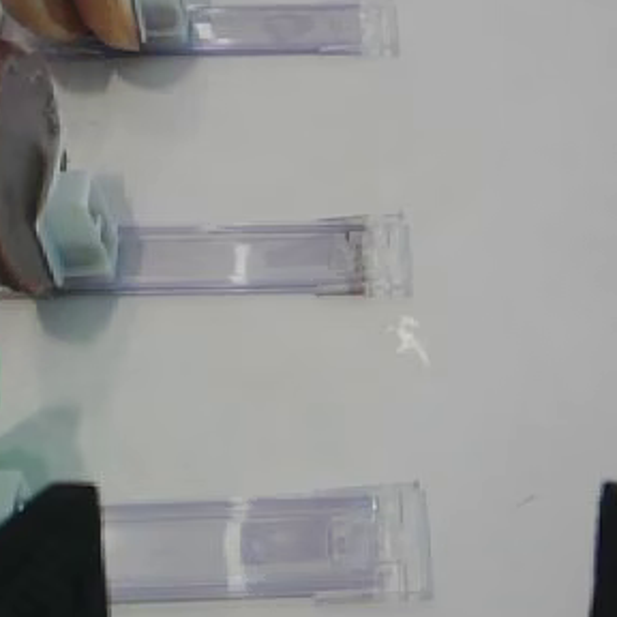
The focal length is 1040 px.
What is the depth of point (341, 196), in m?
0.445
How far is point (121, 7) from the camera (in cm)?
45.6
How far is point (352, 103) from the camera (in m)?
0.479
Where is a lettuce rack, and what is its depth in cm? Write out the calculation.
Position in the image: (258, 545)
Edges: (263, 497), (270, 596)
Size in the image = √((270 − 263)² + (596 − 497)²) = 99 px
True size ≈ 3.4 cm
Depth = focal length × true size / size in the image = 1040 × 3.4 / 99 = 35.7 cm
